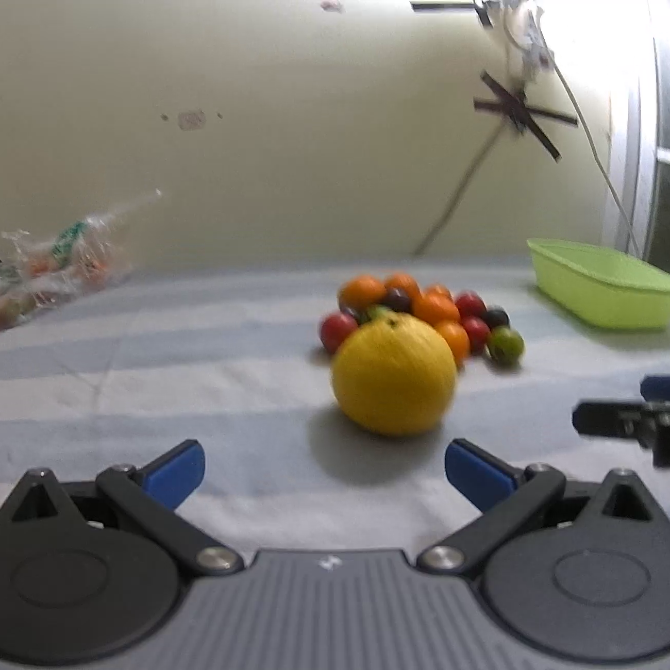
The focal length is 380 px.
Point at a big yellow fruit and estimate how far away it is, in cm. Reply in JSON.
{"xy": [393, 370], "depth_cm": 17.6}
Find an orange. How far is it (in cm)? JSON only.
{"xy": [365, 289], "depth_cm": 30.4}
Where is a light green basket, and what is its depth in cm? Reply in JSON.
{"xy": [602, 284], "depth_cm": 28.1}
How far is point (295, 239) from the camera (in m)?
0.539
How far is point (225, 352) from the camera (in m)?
0.284
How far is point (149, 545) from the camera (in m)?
0.059
